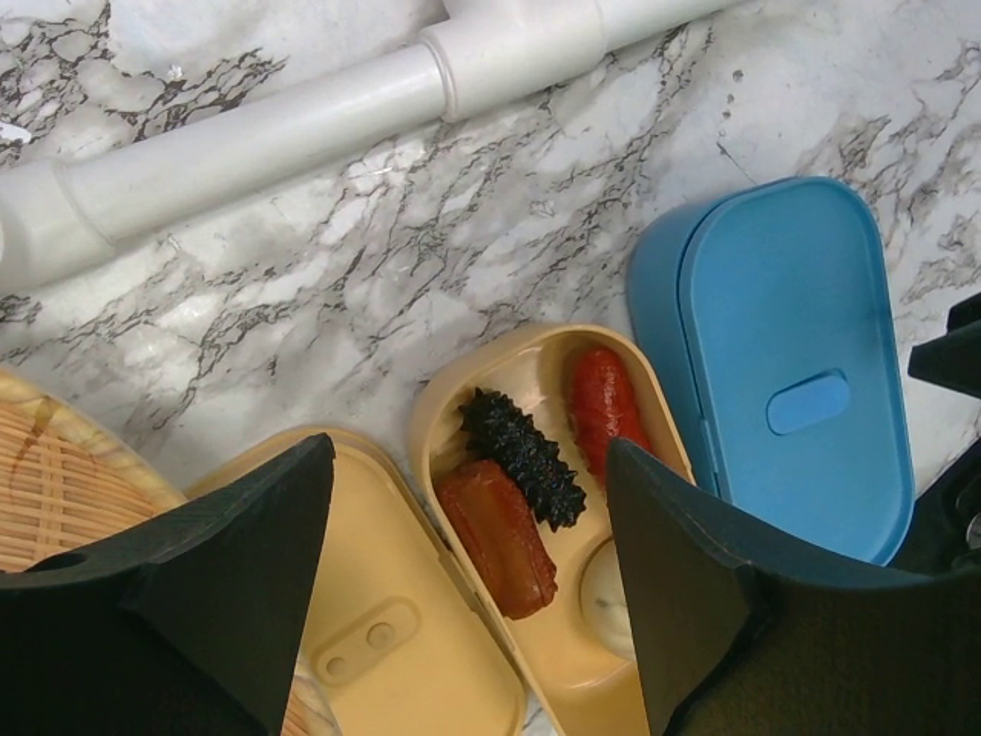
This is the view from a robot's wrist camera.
**Question:** Suppose a grasp at the current spot misses the flat tan insert. Seen from the camera, which side of the flat tan insert did the empty grasp land on, left or right?
**Answer:** Right

**Question:** If you tore the picture into two strips with a vertical tear separating the flat tan insert from the red sausage seen at [606, 402], which strip would the flat tan insert be on, the left or right strip?
**Answer:** Left

